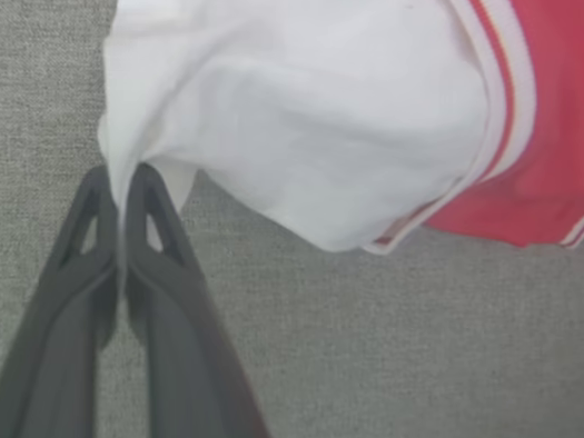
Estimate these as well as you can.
### So which is further, pixel <561, 225> or pixel <245, 26>?
Pixel <561, 225> lies farther out.

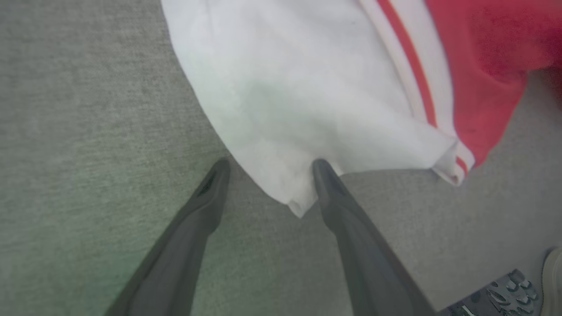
### So which is further, pixel <145, 100> or pixel <500, 58>?
Pixel <500, 58> lies farther out.

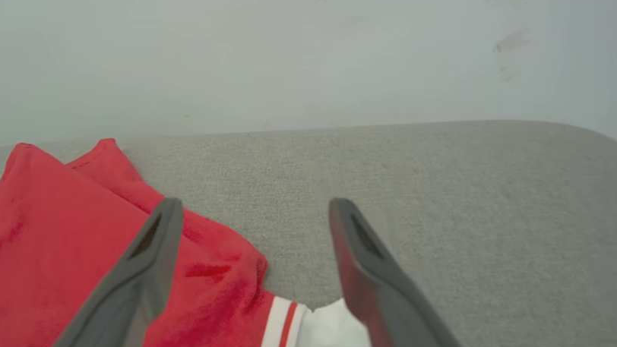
### So which is further, pixel <22, 297> or pixel <275, 114>?
Pixel <275, 114> lies farther out.

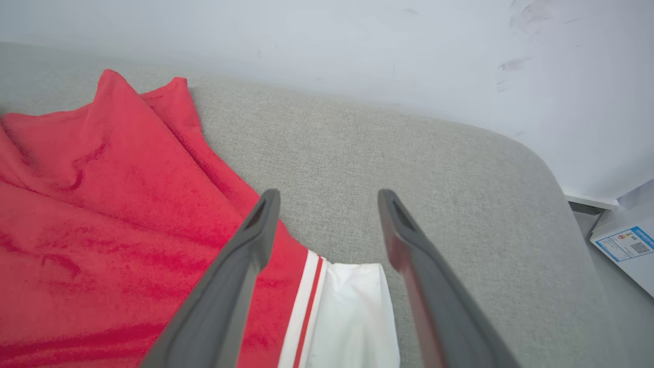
### So which is further, pixel <553, 125> or pixel <396, 259>?
Pixel <553, 125> lies farther out.

